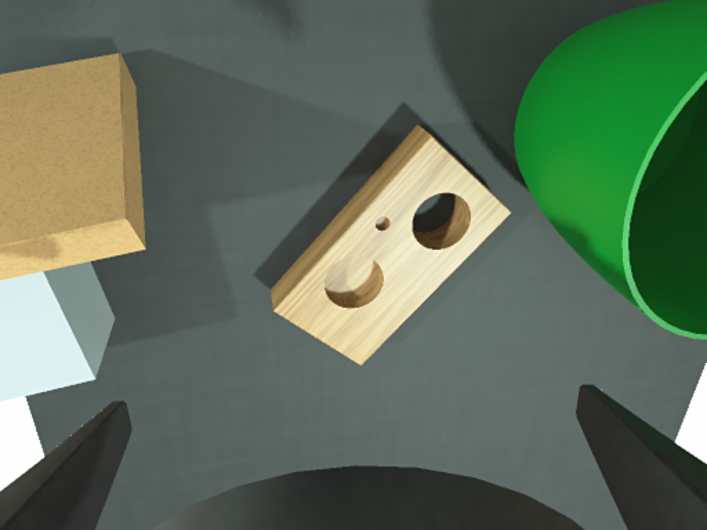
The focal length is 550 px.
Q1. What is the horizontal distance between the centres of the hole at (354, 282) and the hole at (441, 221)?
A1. 4.4 cm

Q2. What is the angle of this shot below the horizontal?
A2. 60°

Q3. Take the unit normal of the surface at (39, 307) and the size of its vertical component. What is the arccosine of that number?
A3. 0°

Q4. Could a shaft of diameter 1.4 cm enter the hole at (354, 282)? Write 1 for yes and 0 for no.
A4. 1

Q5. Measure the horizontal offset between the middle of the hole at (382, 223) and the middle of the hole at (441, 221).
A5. 2.5 cm

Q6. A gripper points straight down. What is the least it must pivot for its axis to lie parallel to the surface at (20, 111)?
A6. 29°

